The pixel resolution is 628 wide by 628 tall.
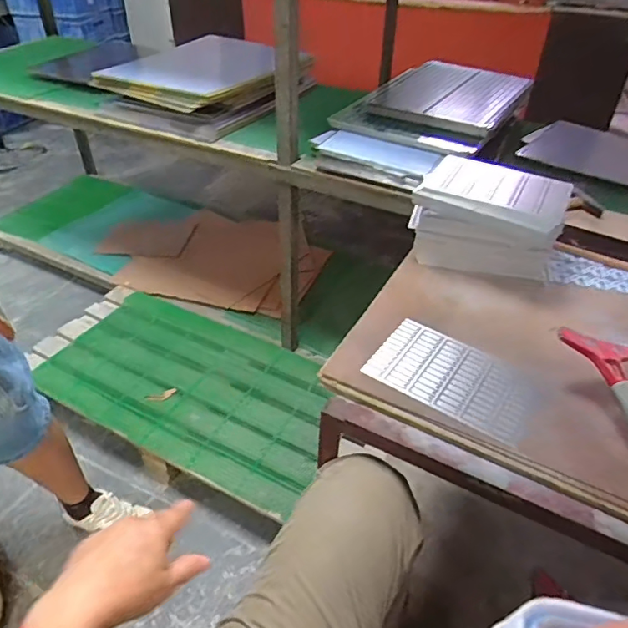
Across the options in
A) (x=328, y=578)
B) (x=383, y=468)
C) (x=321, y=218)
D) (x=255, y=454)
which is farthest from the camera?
(x=321, y=218)

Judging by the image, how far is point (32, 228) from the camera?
2.282m

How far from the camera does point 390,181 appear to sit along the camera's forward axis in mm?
1119

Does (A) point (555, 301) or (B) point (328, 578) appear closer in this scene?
(B) point (328, 578)

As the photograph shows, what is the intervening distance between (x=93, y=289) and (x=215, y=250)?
1.650 ft

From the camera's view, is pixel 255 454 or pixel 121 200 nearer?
pixel 255 454

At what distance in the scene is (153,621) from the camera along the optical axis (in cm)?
110.7

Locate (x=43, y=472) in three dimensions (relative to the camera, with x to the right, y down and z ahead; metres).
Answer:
(-0.553, 0.323, 1.056)

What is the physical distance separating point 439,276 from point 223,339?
3.122ft

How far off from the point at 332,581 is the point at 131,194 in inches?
81.28

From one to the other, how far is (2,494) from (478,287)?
1.305 m

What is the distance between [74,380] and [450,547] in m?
1.109

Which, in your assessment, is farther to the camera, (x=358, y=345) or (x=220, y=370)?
(x=220, y=370)

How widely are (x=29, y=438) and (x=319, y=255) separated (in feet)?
4.142

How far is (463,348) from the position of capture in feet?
2.195

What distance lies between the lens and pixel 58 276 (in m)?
2.055

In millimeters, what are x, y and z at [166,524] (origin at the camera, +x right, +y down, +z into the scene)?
(-125, 178, 438)

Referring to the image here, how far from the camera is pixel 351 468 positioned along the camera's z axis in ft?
1.918

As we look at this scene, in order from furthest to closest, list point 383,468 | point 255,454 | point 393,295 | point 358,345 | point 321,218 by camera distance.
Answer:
point 321,218 > point 255,454 > point 393,295 > point 358,345 > point 383,468

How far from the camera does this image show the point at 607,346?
0.583m

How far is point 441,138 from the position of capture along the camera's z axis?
119.7cm

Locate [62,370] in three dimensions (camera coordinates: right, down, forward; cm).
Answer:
(-72.9, 16.3, 149.7)

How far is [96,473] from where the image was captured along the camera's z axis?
136.9 cm
